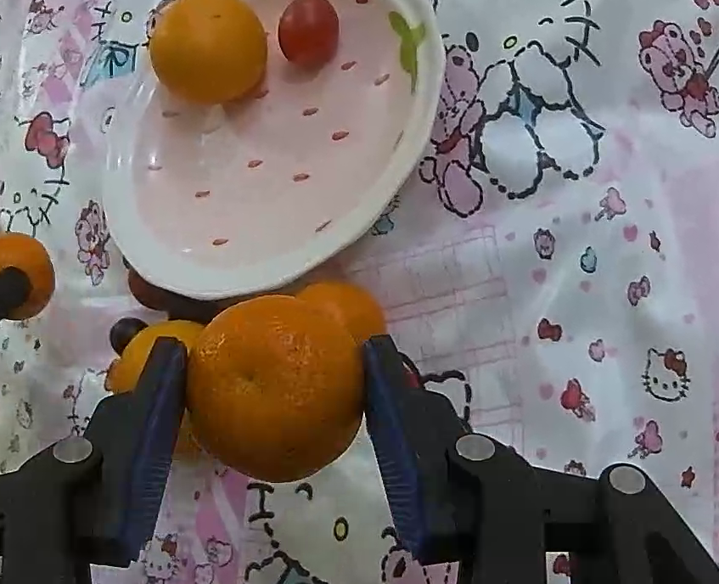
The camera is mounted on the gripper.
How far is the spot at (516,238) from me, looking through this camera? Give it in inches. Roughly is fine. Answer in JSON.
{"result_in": 7}
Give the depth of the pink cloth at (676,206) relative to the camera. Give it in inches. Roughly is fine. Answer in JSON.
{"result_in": 7}
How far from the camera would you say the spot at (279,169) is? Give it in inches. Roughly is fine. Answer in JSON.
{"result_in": 10}
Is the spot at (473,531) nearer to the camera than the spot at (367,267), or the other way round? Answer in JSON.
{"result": "spot at (473,531)"}
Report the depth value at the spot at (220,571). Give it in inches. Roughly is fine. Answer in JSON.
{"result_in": 8}
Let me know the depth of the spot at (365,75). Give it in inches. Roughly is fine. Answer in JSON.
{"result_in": 9}
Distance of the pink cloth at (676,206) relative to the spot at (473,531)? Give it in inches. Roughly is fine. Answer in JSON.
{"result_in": 6}
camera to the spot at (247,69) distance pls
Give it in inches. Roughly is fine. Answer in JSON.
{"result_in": 10}
